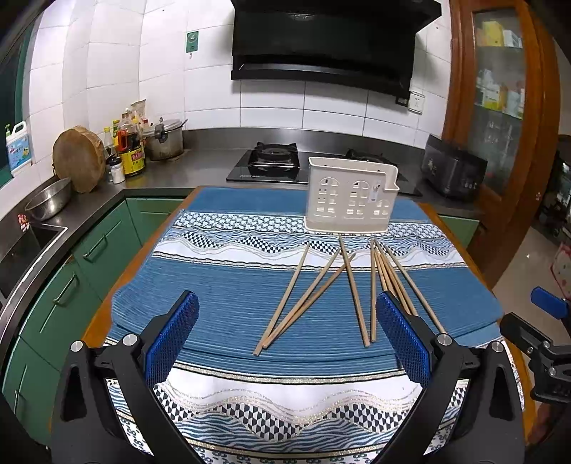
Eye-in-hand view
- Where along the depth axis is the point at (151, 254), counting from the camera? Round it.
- 37cm
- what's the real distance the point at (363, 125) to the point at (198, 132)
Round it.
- 89cm
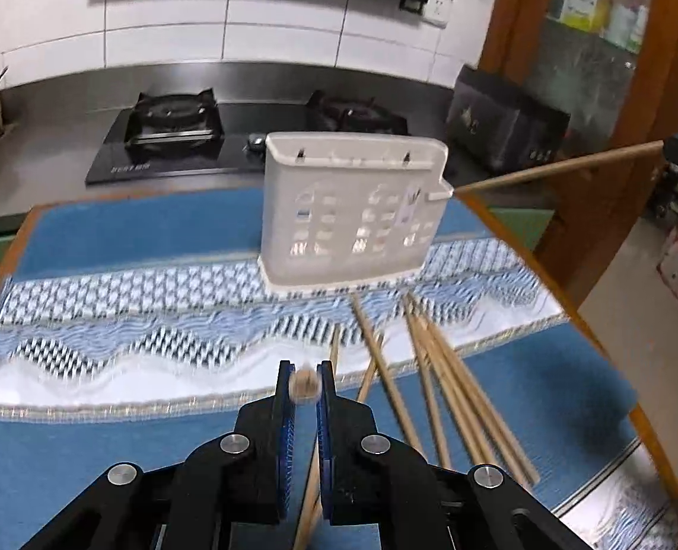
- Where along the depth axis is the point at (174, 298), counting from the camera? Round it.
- 33cm
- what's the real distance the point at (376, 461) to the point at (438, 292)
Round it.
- 36cm
